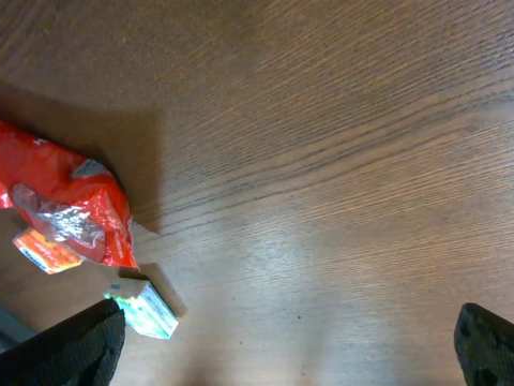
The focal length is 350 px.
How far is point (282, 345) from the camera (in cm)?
37.5
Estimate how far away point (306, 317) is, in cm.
33.0
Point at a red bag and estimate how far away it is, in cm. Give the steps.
Position in the image: (42, 180)
Opposite edges: (27, 222), (63, 148)
Size in pixels = √((63 − 27)² + (222 − 148)²) = 82 px
Real size ≈ 6.5 cm
Depth = focal length × real size / size in pixels = 350 × 6.5 / 82 = 27.7 cm
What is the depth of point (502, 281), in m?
0.237
